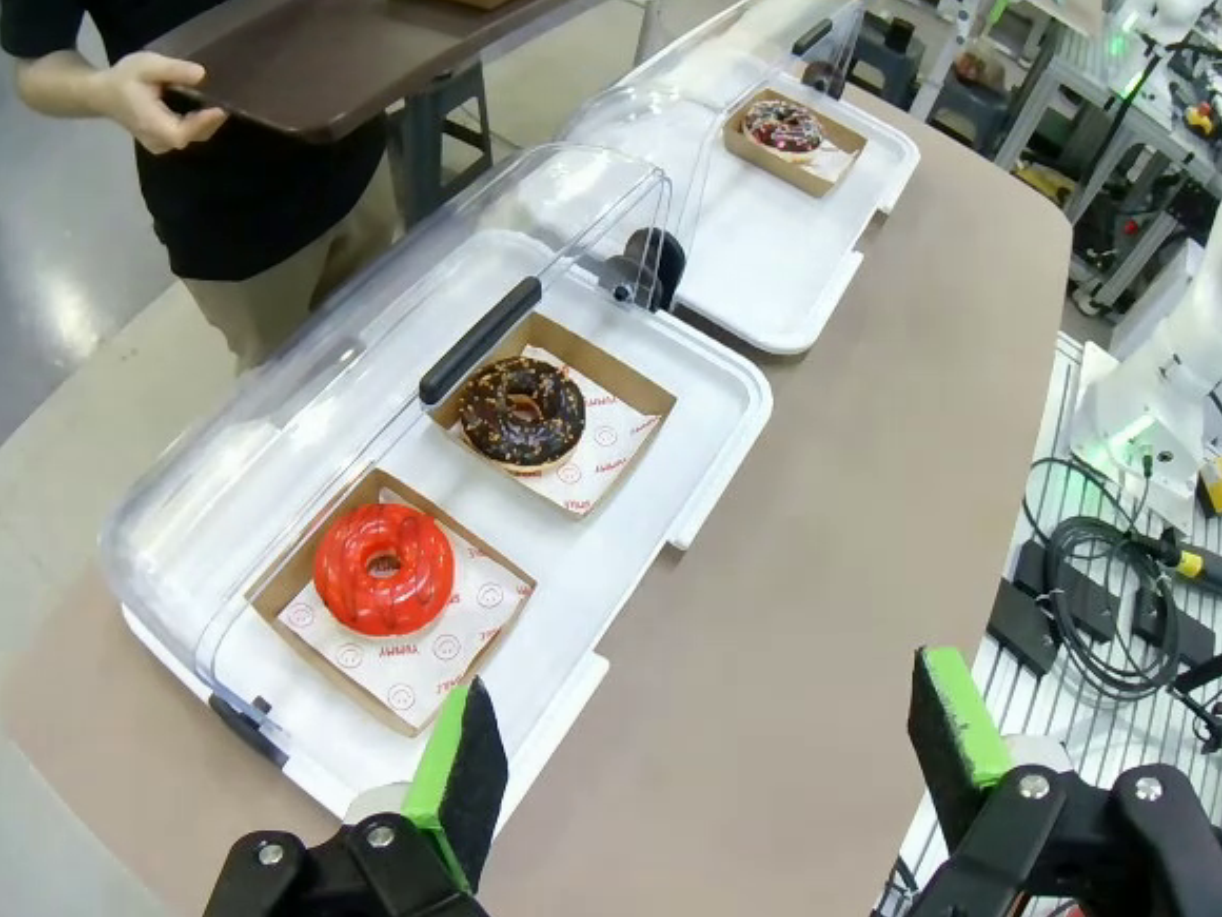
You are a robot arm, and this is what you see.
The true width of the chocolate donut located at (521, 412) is 9.1 centimeters.
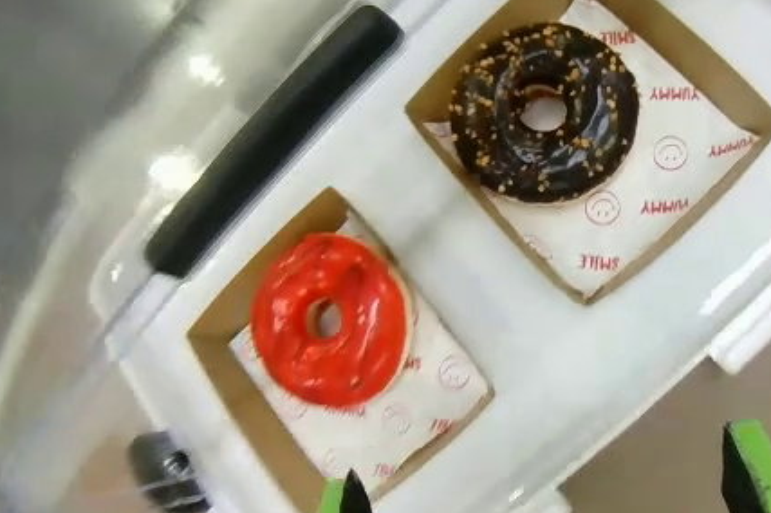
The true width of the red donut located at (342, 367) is 8.6 centimeters.
